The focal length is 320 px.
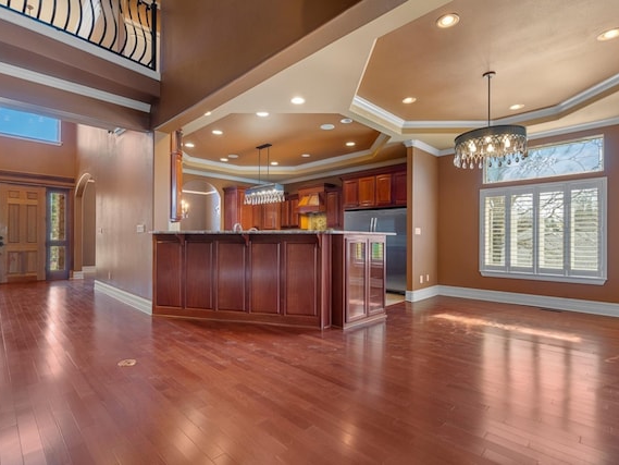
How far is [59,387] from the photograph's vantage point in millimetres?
2249

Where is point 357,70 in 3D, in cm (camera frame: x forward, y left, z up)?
(317, -47, 161)

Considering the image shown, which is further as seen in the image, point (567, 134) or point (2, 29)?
point (567, 134)

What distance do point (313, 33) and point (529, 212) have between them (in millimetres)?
4880

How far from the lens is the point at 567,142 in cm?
507

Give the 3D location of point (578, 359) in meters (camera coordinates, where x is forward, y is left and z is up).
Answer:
(2.91, -2.43, -1.15)

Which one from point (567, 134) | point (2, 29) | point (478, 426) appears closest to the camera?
point (478, 426)

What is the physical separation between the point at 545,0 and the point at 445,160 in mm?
3948

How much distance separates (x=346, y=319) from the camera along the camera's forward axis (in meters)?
3.83

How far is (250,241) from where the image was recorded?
4.03m

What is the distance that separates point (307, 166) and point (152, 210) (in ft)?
14.4

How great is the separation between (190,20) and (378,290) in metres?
4.08

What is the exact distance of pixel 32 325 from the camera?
3.81 metres

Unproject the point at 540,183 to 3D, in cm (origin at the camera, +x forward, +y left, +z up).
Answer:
(525, -378, 80)

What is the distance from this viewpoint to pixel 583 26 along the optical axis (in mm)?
2737

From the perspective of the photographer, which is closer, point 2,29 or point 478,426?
point 478,426

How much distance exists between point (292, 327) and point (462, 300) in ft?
11.6

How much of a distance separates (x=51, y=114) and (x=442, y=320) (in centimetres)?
562

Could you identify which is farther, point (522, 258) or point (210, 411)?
point (522, 258)

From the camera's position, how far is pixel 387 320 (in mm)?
4279

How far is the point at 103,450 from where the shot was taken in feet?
5.24

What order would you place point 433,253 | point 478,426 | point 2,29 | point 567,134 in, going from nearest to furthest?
point 478,426 → point 2,29 → point 567,134 → point 433,253

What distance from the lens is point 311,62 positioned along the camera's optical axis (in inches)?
118
